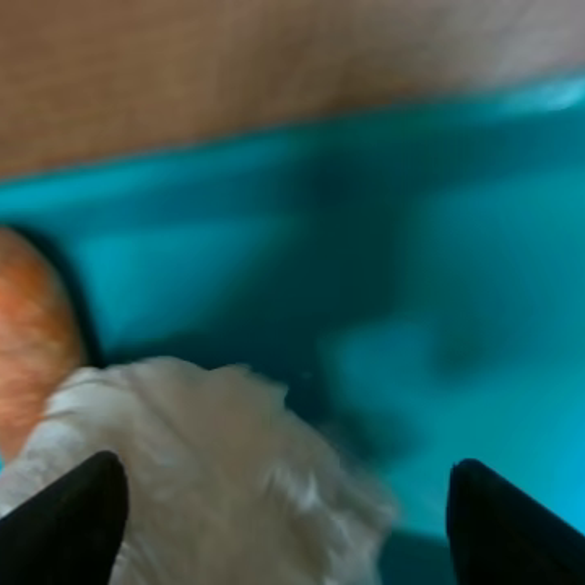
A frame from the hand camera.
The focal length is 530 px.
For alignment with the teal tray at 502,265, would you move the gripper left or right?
Right

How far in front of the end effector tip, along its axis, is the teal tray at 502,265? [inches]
1.0 inches

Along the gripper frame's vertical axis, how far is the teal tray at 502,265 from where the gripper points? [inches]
1.2 inches up

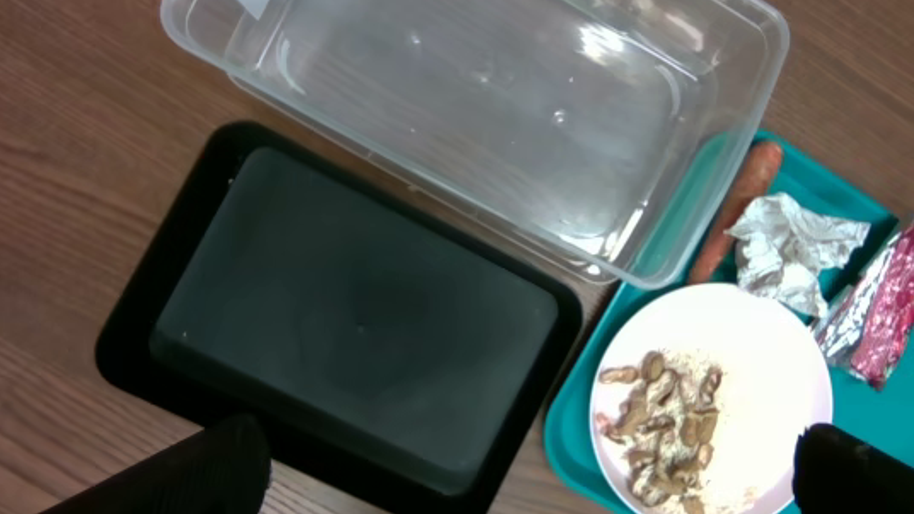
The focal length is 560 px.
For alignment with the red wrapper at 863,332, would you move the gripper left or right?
Right

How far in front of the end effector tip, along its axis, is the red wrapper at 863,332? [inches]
10.5 inches

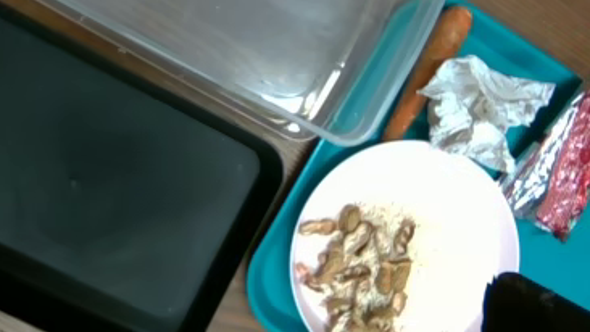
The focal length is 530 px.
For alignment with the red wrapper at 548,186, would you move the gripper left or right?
Right

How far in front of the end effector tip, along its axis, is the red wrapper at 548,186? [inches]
10.5 inches

